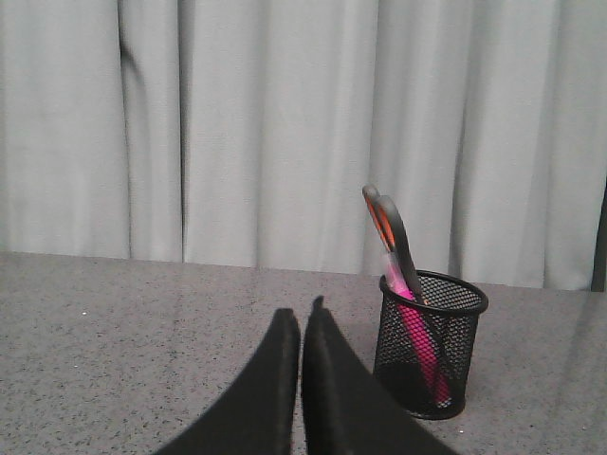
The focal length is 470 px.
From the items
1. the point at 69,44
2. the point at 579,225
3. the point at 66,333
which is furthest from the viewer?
the point at 579,225

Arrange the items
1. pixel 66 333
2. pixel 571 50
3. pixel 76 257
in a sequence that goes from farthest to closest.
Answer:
pixel 571 50
pixel 76 257
pixel 66 333

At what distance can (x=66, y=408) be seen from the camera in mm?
350

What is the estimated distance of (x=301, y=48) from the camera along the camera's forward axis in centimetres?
65.7

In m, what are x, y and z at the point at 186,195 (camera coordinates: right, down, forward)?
(-0.164, -0.018, 0.652)

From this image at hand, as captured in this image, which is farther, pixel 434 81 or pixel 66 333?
pixel 434 81

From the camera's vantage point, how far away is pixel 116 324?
48.0cm

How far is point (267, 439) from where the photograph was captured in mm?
62

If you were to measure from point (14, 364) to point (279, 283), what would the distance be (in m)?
0.314

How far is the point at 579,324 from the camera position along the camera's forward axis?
0.603 meters

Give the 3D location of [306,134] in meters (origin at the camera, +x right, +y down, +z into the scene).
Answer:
(0.004, -0.108, 0.675)

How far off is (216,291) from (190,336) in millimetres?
115

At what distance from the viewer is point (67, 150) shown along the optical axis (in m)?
0.625

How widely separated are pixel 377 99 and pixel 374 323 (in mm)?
321

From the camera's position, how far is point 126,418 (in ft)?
1.137

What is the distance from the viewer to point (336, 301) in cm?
59.1

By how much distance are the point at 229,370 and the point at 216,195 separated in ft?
0.942

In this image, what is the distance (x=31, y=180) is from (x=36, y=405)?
0.382 metres

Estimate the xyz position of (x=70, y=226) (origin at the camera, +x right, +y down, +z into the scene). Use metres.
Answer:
(-0.321, 0.024, 0.647)

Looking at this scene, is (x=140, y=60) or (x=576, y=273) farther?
(x=576, y=273)

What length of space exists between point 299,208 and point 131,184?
0.238 meters

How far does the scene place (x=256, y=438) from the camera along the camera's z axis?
0.063 meters

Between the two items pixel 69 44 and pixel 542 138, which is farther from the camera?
pixel 542 138
